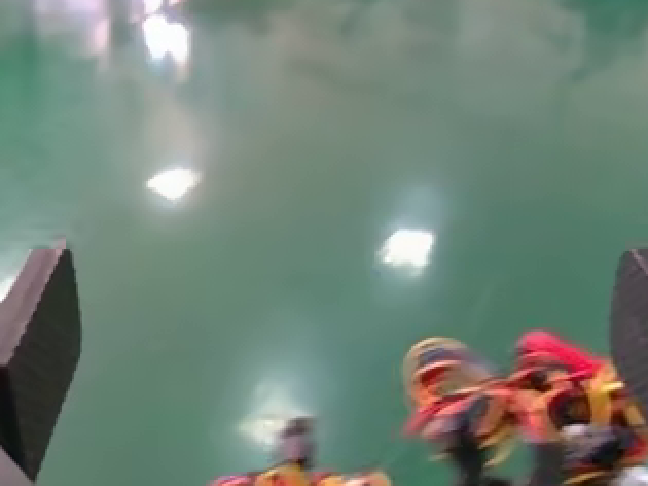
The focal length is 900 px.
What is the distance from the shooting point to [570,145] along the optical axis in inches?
110.53

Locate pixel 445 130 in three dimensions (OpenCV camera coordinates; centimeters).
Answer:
(37.6, -35.3, 283.0)

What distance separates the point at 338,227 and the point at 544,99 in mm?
1058

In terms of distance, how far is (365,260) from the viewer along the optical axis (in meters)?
2.27

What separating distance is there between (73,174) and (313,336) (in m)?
0.92

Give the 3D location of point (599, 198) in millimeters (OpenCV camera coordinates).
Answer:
(777, -127, 2573)

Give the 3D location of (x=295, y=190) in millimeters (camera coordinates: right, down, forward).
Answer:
(-84, -148, 2511)

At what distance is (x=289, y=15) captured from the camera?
3.49m

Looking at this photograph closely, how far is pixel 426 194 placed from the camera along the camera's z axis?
8.315ft

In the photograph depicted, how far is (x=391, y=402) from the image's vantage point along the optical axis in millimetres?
1891

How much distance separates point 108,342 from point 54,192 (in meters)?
0.64

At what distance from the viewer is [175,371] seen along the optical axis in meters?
1.92

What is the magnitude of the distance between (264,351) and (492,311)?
0.56 m

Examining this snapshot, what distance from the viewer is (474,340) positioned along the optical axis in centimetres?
206.4

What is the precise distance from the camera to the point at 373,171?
261.3 cm

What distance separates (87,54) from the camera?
3127 mm

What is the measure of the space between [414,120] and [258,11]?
100.7 cm
